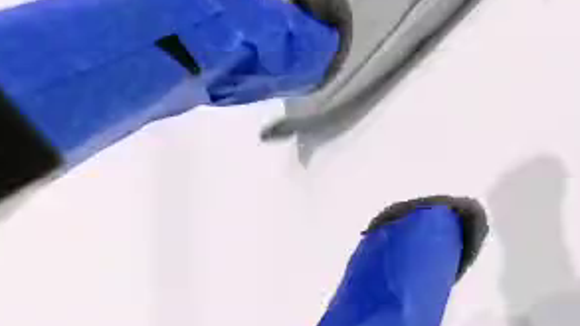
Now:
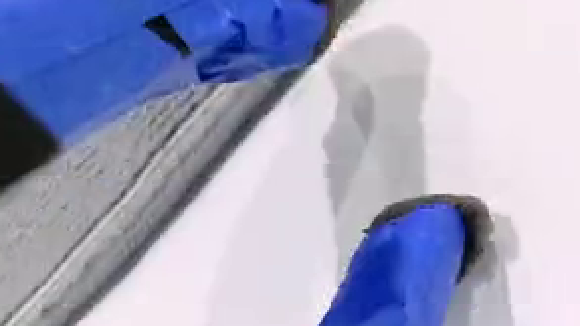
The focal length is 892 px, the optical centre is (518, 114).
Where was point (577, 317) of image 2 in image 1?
out of view
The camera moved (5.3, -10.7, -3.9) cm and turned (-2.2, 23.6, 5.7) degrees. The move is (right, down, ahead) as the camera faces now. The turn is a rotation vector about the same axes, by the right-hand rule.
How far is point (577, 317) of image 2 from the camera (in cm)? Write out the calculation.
In image 1: out of view, so can't triangulate
Depth ~ 15.0 cm
